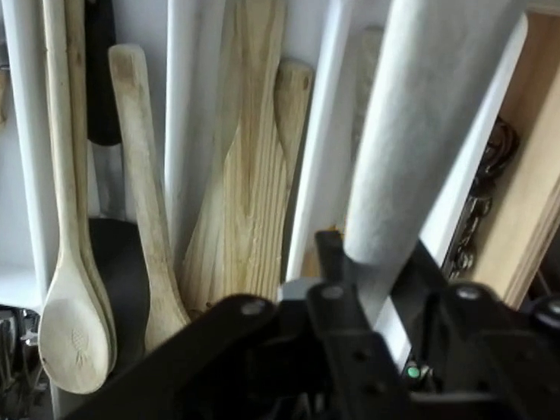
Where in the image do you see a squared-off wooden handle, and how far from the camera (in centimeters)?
[143, 165], 36.0 centimeters

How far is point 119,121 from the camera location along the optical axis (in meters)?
0.38

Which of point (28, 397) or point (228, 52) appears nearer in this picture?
point (228, 52)

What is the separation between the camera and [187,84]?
1.131 feet

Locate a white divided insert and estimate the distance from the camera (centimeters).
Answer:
(315, 134), 35.0 centimeters

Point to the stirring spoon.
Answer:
(441,65)

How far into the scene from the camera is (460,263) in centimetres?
39.7

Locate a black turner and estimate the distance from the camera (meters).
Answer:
(115, 271), 0.417 meters

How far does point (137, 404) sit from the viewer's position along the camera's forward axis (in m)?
0.09

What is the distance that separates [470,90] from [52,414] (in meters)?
0.53

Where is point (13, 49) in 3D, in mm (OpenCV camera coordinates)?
(-158, -95, 326)

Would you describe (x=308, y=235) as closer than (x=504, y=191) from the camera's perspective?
No

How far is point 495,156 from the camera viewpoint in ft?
1.17

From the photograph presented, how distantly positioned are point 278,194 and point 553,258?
19.6 centimetres

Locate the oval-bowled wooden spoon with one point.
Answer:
(77, 339)

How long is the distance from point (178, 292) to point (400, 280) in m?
0.27

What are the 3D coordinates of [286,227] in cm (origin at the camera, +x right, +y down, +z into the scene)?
(0.4, 1.2, 39.4)

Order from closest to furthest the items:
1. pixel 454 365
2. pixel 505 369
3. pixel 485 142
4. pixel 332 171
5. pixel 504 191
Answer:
1. pixel 505 369
2. pixel 454 365
3. pixel 485 142
4. pixel 504 191
5. pixel 332 171

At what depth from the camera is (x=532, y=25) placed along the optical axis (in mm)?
325

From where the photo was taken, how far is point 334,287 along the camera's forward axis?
13.0 centimetres

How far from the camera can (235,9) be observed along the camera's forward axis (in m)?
0.33

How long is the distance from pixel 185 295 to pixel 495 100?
0.818ft
